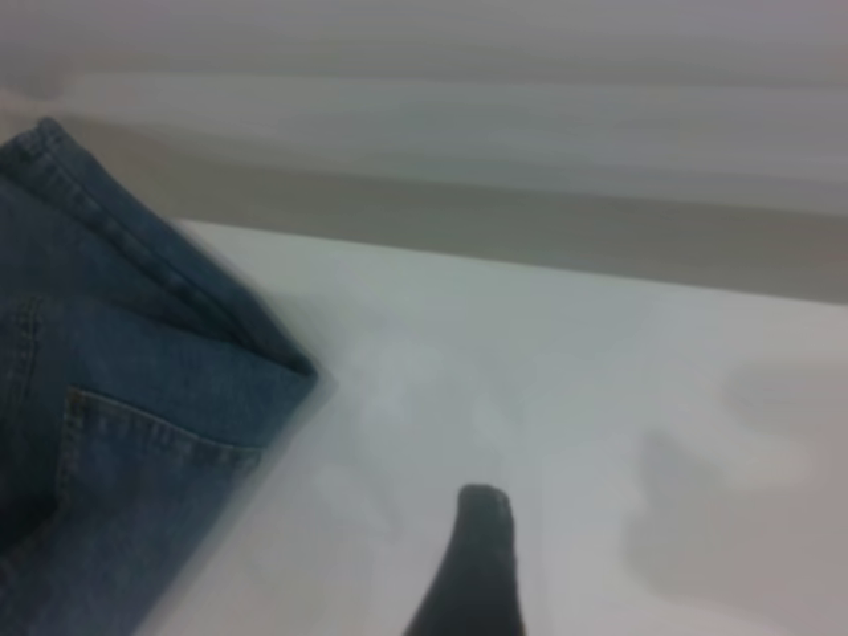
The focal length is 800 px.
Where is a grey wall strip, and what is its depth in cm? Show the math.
Position in the image: (530, 225)
Opposite edges: (448, 254), (457, 185)
Apparent size = sqrt((457 - 448)^2 + (254 - 185)^2) = 70 px
Actual size: about 4.1 cm
Depth = focal length * actual size / apparent size = 800 * 4.1 / 70 = 46.9 cm
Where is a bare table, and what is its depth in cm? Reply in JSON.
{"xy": [557, 372], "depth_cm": 40.4}
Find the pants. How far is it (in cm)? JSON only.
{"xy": [121, 464], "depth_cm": 43.9}
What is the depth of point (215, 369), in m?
0.448
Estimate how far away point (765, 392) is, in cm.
37.6
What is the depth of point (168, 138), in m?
0.512
